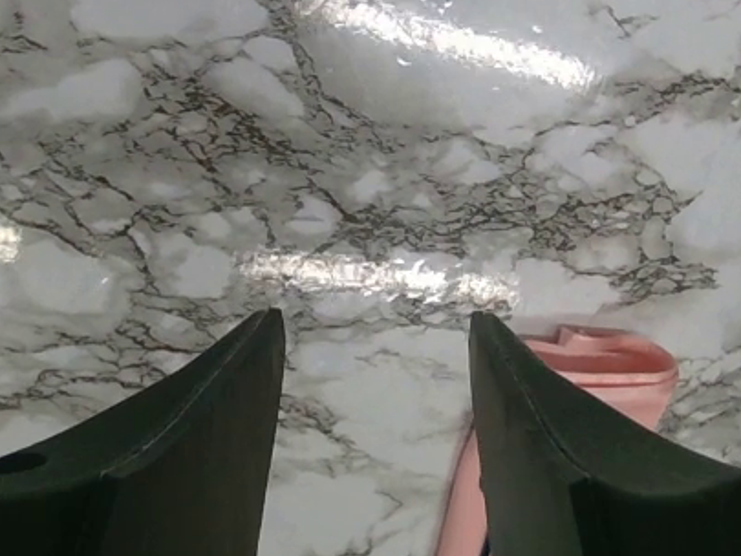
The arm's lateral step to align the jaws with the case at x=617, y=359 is 104 millimeters to the right.
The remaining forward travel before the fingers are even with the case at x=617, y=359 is 84 millimeters.
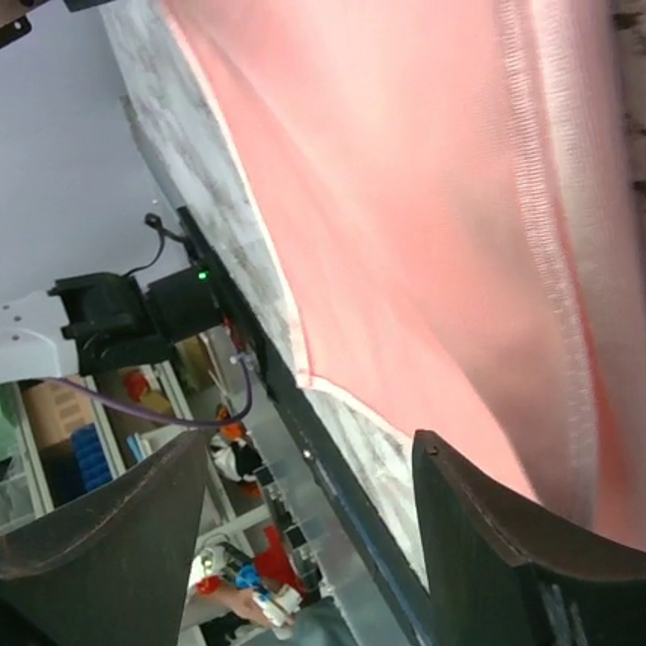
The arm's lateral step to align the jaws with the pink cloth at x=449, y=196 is 34 millimeters to the right.
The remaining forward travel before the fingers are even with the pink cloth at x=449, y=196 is 37 millimeters.
